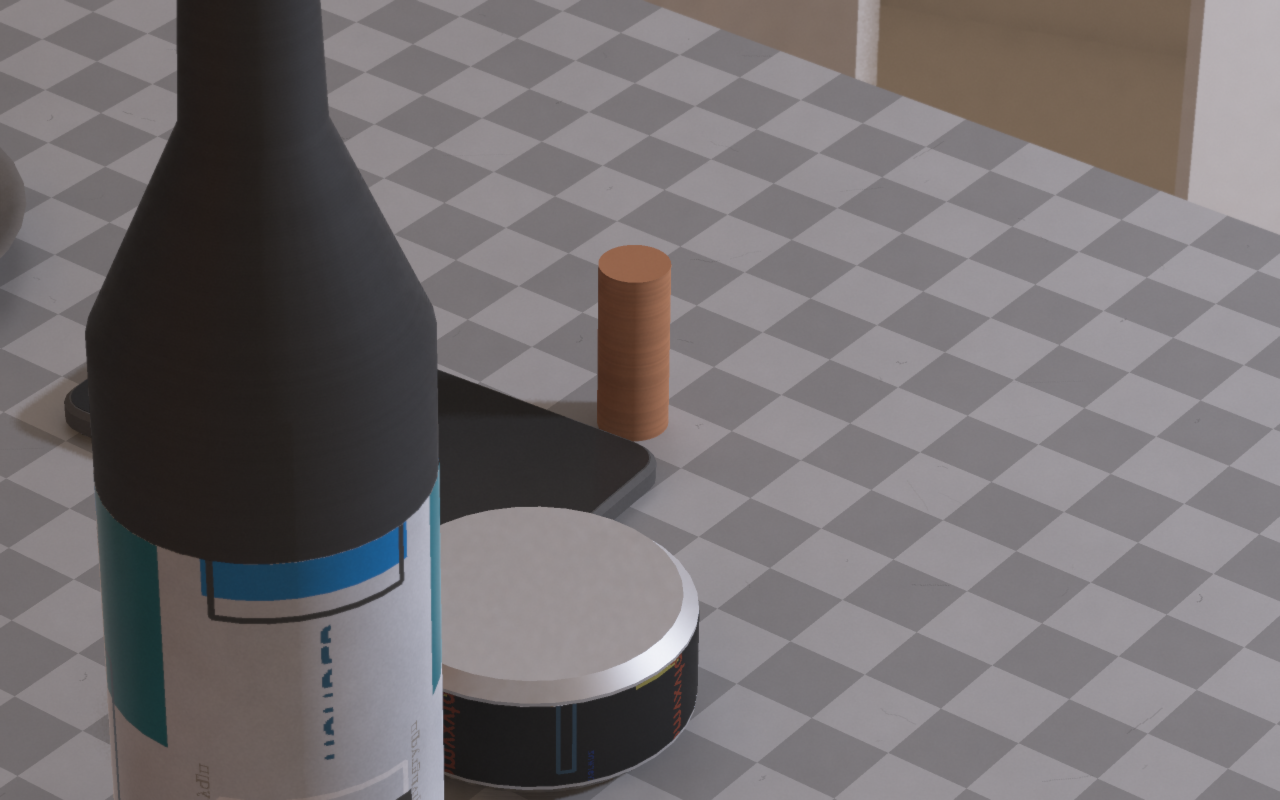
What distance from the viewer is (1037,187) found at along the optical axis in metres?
1.422

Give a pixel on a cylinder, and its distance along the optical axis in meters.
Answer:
(633, 342), 1.282 meters

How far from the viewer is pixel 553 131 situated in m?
1.447

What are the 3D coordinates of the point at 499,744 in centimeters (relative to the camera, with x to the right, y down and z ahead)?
(-3.5, 8.6, 115.1)

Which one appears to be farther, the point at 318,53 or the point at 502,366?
the point at 502,366

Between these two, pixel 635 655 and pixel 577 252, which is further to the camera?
pixel 577 252

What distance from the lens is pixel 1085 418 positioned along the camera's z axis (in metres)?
1.312

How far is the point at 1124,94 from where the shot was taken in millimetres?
2720

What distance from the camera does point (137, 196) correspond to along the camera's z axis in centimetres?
141.1

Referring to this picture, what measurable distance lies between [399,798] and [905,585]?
0.244m

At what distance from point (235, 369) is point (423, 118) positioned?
0.496 meters

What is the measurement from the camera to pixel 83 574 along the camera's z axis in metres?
1.242

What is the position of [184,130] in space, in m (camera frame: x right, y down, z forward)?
(-0.095, -0.056, 0.962)

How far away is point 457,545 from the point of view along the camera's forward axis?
3.918 ft

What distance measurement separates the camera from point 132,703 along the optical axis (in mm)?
1024

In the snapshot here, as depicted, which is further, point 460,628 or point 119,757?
point 460,628

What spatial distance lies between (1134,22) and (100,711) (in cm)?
165.5

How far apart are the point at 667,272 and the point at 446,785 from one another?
0.181 meters
